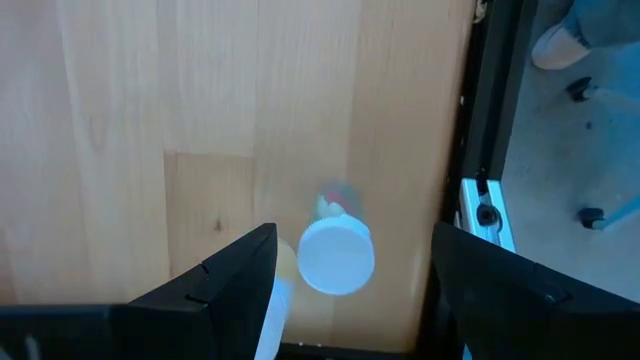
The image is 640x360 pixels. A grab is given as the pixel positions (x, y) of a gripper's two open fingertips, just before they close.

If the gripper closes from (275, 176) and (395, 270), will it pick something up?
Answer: Yes

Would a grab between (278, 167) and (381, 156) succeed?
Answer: No

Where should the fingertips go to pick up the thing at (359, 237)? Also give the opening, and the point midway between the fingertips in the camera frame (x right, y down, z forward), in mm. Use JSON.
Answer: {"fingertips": [[281, 227], [391, 226]], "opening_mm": 47, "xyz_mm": [6, 19, 139]}

